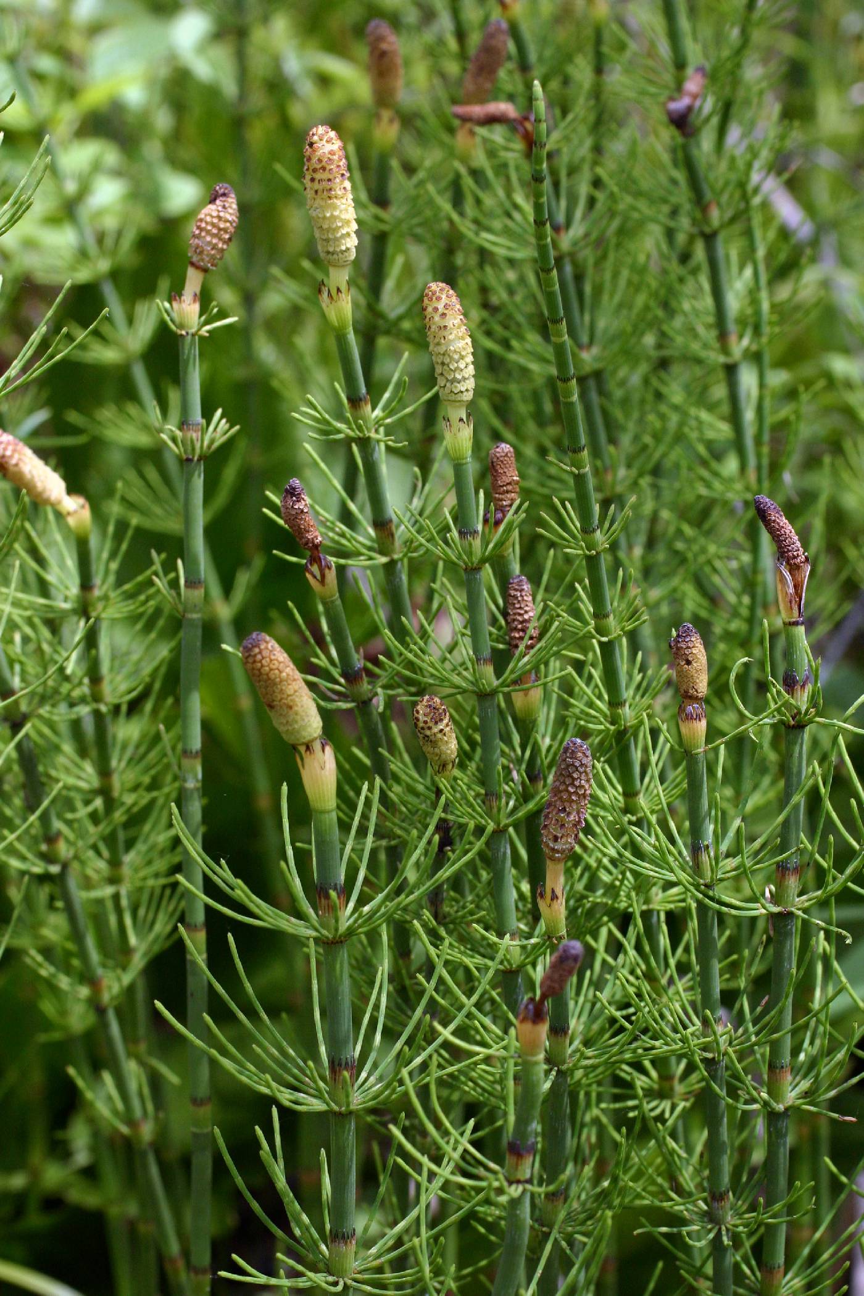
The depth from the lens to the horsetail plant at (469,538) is 341 mm.
